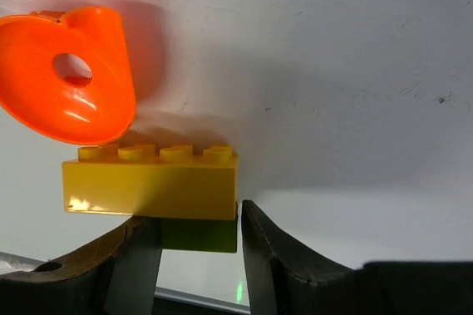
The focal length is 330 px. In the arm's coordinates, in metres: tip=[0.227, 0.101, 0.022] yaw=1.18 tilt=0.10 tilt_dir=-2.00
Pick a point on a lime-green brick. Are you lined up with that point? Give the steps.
Lime-green brick: at (200, 238)
Going straight down, the gripper lands at: (202, 206)
Gap right in the image ≈ 0.002 m
Gap up in the image ≈ 0.001 m
Image right, in the arm's axes = (cos(yaw), sin(yaw)) = (cos(1.18), sin(1.18)) = (0.381, 0.925)
Image up, in the arm's axes = (-sin(yaw), cos(yaw)) = (-0.925, 0.381)
Move = gap right * image right + gap up * image up = 0.002 * (0.381, 0.925) + 0.001 * (-0.925, 0.381) = (0.000, 0.002) m
New position = tip + move = (0.227, 0.101) + (0.000, 0.002) = (0.227, 0.103) m
Distance to move = sqrt(0.000^2 + 0.002^2) = 0.002 m
Lined up (within 0.02 m)? 0.002 < 0.02, so yes
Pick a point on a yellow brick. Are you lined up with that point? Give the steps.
Yellow brick: at (149, 186)
Going straight down, the gripper lands at: (202, 206)
Gap right in the image ≈ -0.017 m
Gap up in the image ≈ 0.030 m
Image right, in the arm's axes = (cos(yaw), sin(yaw)) = (cos(1.18), sin(1.18)) = (0.381, 0.925)
Image up, in the arm's axes = (-sin(yaw), cos(yaw)) = (-0.925, 0.381)
Move = gap right * image right + gap up * image up = -0.017 * (0.381, 0.925) + 0.030 * (-0.925, 0.381) = (-0.034, -0.004) m
New position = tip + move = (0.227, 0.101) + (-0.034, -0.004) = (0.193, 0.097) m
Distance to move = sqrt((-0.034)^2 + (-0.004)^2) = 0.034 m
Lined up (within 0.02 m)? 0.034 >= 0.02, so no
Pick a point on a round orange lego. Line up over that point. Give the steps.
Round orange lego: at (53, 72)
Going straight down, the gripper lands at: (202, 206)
Gap right in the image ≈ -0.046 m
Gap up in the image ≈ 0.065 m
Image right, in the arm's axes = (cos(yaw), sin(yaw)) = (cos(1.18), sin(1.18)) = (0.381, 0.925)
Image up, in the arm's axes = (-sin(yaw), cos(yaw)) = (-0.925, 0.381)
Move = gap right * image right + gap up * image up = -0.046 * (0.381, 0.925) + 0.065 * (-0.925, 0.381) = (-0.078, -0.018) m
New position = tip + move = (0.227, 0.101) + (-0.078, -0.018) = (0.149, 0.083) m
Distance to move = sqrt((-0.078)^2 + (-0.018)^2) = 0.080 m
Lined up to begin with (within 0.02 m)? 0.080 >= 0.02, so no
